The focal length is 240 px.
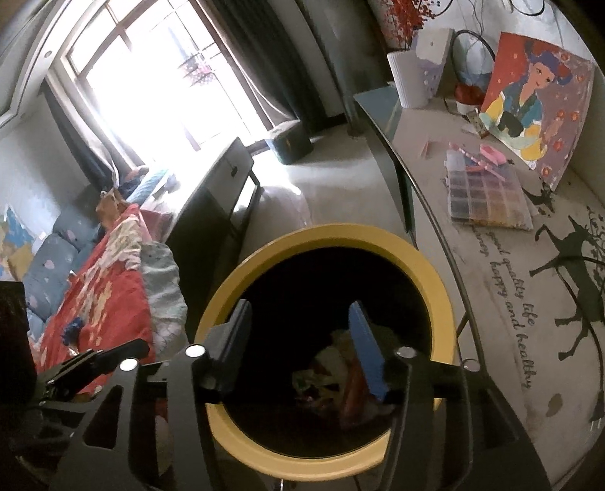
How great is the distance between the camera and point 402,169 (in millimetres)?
505

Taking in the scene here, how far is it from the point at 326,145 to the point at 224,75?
123.8 centimetres

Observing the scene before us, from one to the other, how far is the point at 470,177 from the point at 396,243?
0.760ft

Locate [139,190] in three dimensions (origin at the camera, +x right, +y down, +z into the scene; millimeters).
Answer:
(-1302, -445, 1515)

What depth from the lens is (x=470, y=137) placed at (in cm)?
40.6

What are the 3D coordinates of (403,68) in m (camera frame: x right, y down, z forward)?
(0.310, -0.546, 0.521)

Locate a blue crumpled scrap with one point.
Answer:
(75, 330)

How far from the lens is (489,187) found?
27.9cm

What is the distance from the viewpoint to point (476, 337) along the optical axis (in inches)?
7.76

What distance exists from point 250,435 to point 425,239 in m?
0.480

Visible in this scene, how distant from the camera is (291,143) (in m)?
1.577

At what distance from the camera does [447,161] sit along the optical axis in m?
0.371

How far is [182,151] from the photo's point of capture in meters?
2.199

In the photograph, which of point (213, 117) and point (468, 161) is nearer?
point (468, 161)

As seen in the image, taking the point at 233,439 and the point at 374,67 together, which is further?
the point at 374,67

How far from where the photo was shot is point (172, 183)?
3.764ft

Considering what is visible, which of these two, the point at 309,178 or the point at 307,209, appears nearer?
the point at 307,209

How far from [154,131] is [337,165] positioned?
7.015 ft
